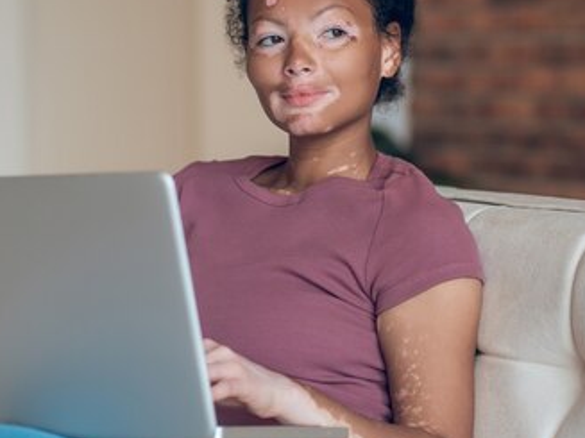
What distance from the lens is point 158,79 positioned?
21.2ft

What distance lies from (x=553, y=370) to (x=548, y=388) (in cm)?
2

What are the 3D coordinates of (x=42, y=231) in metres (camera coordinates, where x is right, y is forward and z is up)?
(-0.23, 1.63, -0.01)

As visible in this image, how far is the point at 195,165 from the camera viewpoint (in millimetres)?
2178

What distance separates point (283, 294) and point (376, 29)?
1.13ft

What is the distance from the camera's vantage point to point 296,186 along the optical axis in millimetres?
2128

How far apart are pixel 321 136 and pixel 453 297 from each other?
290mm

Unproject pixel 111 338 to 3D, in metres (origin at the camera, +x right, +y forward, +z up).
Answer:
(-0.16, 1.63, -0.11)

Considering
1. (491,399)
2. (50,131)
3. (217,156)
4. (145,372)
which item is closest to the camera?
(145,372)

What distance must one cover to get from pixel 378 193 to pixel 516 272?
19 cm

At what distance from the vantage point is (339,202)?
201 cm

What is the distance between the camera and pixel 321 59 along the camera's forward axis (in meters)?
2.03

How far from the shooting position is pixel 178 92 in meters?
6.38

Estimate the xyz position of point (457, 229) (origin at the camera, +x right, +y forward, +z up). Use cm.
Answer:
(18, 195, -1)

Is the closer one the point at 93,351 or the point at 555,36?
the point at 93,351

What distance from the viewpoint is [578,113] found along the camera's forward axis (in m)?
5.78

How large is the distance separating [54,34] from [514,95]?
209cm

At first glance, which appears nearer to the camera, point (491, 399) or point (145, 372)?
point (145, 372)

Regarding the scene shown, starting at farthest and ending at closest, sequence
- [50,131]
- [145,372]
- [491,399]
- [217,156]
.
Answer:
1. [50,131]
2. [217,156]
3. [491,399]
4. [145,372]

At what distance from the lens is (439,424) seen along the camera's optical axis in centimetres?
186

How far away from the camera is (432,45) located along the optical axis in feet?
21.0

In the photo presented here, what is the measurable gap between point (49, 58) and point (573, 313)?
5.66 m

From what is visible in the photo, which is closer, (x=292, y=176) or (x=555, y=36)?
(x=292, y=176)
